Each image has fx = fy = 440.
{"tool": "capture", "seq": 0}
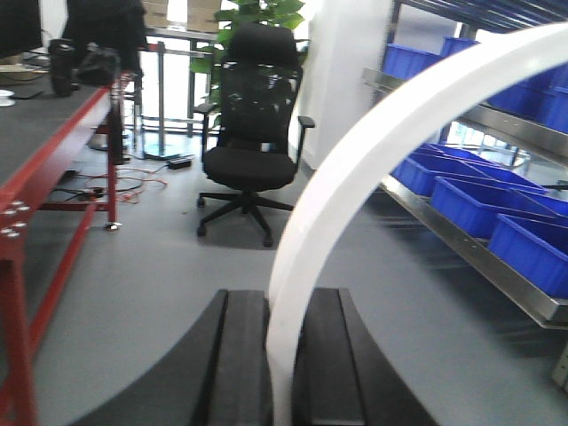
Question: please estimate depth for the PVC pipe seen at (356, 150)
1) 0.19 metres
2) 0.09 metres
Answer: 2)

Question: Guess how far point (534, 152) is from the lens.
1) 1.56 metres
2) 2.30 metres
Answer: 1)

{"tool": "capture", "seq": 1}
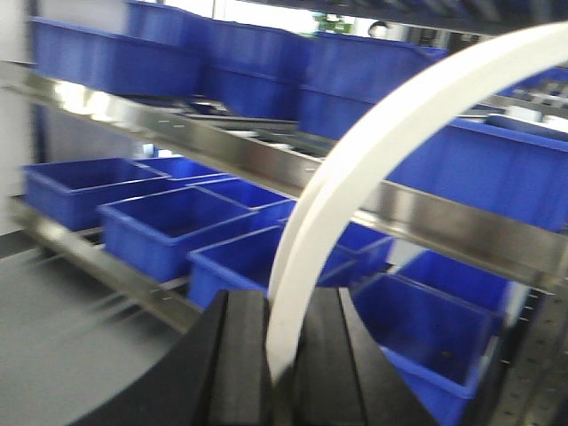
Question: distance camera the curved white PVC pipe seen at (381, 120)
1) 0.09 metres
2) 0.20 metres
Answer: 1)

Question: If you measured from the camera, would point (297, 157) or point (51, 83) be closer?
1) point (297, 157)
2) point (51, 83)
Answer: 1)

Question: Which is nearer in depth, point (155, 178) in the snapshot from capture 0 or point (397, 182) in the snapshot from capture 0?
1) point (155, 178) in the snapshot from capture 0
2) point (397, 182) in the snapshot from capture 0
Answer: 2)

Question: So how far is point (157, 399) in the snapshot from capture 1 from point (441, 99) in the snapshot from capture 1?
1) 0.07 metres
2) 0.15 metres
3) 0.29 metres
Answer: 1)

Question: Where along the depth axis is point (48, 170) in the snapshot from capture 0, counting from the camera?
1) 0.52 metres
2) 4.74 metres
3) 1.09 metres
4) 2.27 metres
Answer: 3)

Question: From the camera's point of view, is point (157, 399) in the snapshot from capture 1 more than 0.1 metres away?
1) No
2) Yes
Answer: 1)

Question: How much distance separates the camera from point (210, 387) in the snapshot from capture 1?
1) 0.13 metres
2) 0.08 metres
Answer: 2)

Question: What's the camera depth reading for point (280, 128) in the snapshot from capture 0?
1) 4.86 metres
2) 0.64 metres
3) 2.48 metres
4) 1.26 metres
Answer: 3)

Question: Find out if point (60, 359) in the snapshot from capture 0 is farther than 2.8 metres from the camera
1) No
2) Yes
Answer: 1)

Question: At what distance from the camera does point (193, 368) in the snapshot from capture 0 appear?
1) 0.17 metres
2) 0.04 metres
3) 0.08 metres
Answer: 3)

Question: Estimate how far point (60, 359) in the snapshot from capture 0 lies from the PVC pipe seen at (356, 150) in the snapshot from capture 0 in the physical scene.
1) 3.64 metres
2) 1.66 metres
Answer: 2)

